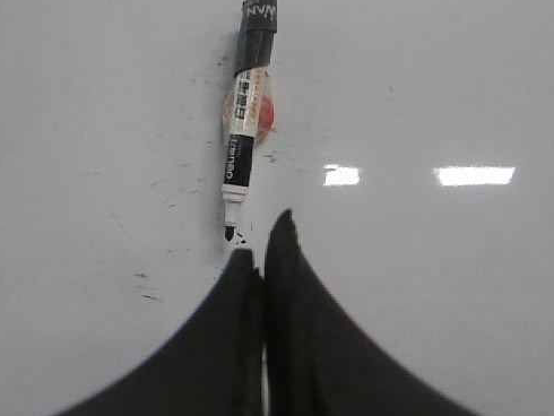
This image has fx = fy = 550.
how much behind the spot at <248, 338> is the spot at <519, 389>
21.3 cm

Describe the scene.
A black and white marker with its tip exposed lies over a round reddish-pink object on a pale, glossy surface. The surface has a few dark smudges and two bright reflections on the right. A dark, pointed gripper reaches in from the bottom edge.

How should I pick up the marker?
Grip it around the middle of its barrel and keep the exposed tip from touching anything.

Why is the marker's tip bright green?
It isn't; the tip is black.

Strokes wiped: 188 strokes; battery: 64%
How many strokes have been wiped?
188 strokes have been wiped so far.

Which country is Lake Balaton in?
Hungary

